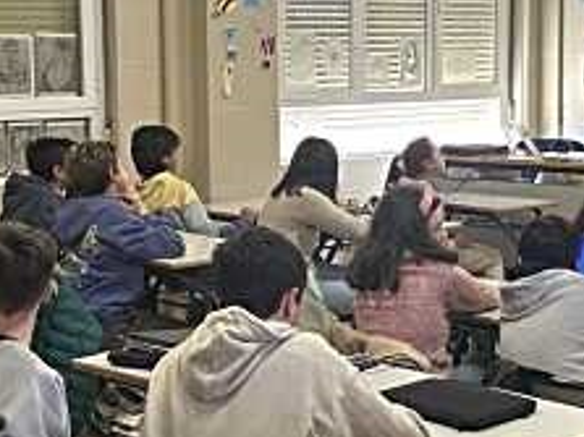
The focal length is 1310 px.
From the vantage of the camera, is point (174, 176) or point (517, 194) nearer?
point (174, 176)

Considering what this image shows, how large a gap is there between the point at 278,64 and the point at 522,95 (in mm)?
2284

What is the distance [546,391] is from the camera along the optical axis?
3198mm

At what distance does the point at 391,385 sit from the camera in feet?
9.67

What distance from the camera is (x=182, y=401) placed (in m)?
2.41

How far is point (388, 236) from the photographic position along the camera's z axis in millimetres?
3772

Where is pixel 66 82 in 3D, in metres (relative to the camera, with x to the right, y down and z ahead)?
(-1.05, -0.64, 6.12)

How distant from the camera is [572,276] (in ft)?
10.7

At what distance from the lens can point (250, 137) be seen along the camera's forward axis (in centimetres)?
658

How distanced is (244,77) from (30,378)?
13.7ft

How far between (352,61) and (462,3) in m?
0.98

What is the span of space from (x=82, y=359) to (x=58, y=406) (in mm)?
844

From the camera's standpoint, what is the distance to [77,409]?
3483 mm

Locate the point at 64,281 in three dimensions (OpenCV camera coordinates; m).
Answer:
(-0.67, 0.18, 3.90)

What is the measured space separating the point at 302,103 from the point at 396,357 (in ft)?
13.1

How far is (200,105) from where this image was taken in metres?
6.43

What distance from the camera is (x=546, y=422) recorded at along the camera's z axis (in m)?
2.68

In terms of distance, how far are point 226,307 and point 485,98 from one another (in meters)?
5.96

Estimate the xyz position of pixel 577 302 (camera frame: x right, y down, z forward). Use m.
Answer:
(0.70, 0.20, 3.22)
